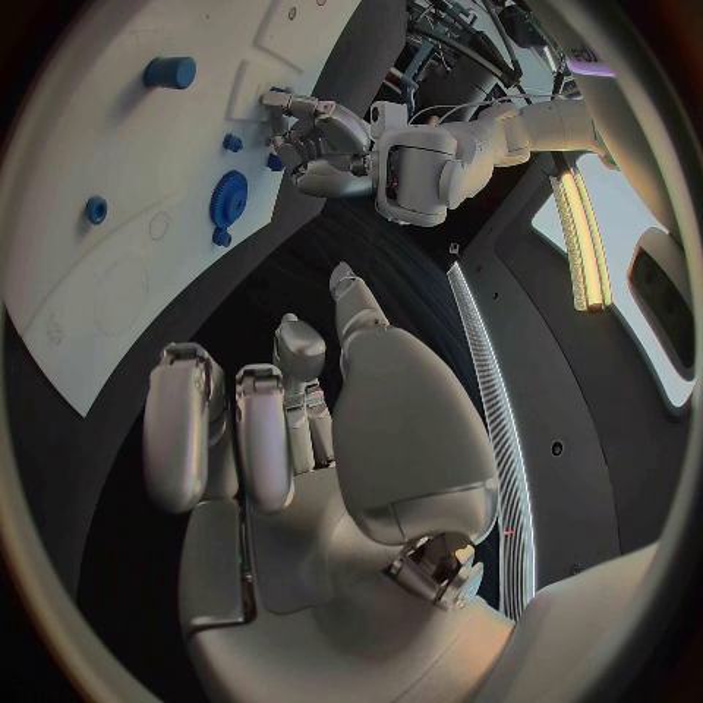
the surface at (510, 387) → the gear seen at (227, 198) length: 1.780 m
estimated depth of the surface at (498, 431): 1.160 m
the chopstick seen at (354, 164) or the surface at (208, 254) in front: can't see any chopstick
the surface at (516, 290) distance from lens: 1.446 m
